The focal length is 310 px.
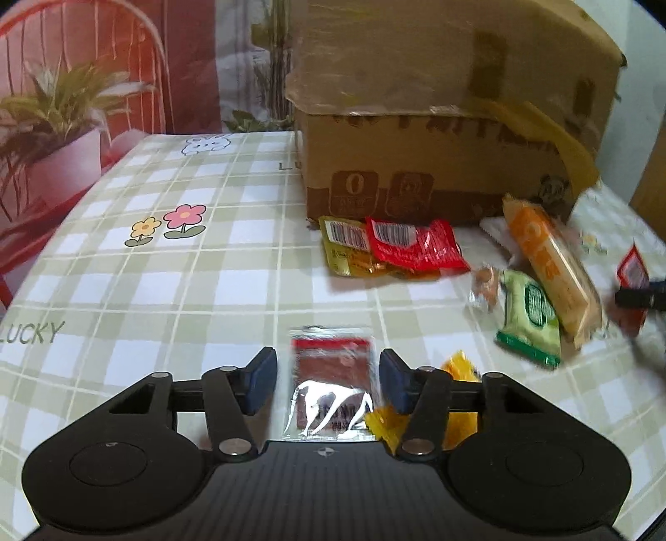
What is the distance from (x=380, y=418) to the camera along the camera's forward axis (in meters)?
0.141

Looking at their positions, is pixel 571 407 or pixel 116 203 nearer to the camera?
pixel 571 407

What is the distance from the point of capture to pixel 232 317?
185 millimetres

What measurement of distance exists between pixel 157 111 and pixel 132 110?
5.1 cm

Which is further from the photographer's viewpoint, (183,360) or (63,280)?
(63,280)

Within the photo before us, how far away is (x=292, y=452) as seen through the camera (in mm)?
58

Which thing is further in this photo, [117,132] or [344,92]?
[117,132]

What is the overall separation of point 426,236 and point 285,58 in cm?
62.2

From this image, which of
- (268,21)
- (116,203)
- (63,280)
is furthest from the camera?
(268,21)

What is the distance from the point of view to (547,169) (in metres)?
0.213

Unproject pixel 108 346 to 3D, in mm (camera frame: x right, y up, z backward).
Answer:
(-140, -42, -162)

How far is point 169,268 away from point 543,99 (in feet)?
1.043

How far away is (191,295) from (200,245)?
5.2cm

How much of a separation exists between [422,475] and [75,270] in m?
0.288

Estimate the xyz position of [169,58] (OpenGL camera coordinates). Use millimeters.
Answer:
(-267, 384, -379)

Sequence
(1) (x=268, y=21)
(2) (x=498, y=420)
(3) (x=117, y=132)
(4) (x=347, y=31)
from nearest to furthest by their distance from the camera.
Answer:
(2) (x=498, y=420) → (4) (x=347, y=31) → (3) (x=117, y=132) → (1) (x=268, y=21)

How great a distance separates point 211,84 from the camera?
1.590ft

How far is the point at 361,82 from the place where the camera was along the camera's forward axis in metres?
0.162

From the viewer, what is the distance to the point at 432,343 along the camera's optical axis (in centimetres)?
17.7

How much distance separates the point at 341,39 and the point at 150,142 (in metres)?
0.405

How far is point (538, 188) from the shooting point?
228 mm

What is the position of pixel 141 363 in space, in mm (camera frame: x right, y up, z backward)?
(-110, -49, -158)

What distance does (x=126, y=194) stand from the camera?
289 millimetres
